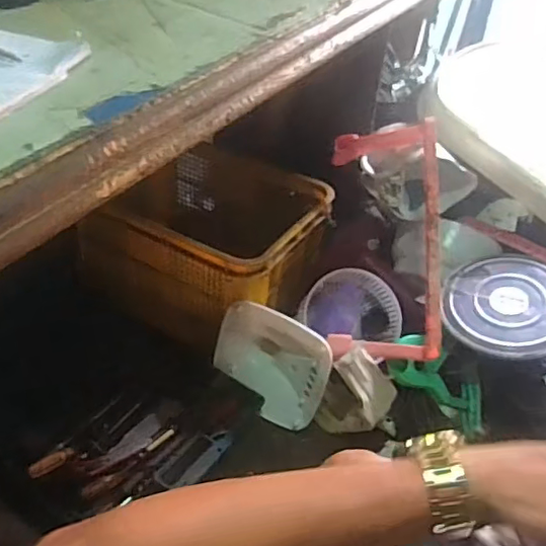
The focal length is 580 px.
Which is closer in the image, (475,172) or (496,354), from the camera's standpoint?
(496,354)

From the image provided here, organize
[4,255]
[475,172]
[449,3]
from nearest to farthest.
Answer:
[4,255], [475,172], [449,3]

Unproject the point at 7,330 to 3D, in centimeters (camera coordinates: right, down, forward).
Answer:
(-49.7, 11.0, 103.3)

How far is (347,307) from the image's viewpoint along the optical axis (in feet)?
3.96

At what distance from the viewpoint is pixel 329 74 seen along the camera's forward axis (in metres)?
1.22

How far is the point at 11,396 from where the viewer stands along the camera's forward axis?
40.19 inches

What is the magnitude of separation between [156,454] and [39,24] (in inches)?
27.86

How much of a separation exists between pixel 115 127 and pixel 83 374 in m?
0.73

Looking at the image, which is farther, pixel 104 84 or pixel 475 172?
pixel 475 172

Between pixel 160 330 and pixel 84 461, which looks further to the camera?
pixel 160 330

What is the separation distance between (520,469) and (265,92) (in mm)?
464

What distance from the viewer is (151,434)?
3.497 feet

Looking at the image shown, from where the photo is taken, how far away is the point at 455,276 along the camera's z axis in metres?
1.17

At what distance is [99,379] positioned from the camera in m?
1.10

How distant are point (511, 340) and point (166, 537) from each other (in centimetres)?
90.6

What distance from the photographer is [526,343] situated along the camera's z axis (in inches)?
41.88

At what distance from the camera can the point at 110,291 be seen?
3.708 feet

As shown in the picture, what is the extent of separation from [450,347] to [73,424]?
742mm

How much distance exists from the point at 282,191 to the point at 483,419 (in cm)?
62.8

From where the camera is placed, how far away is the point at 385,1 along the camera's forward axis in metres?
0.86

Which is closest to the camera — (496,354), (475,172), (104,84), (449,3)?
(104,84)

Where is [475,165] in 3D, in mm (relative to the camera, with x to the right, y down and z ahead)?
(403, -206, 1266)

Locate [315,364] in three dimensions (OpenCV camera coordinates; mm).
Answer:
(77, 181, 1113)
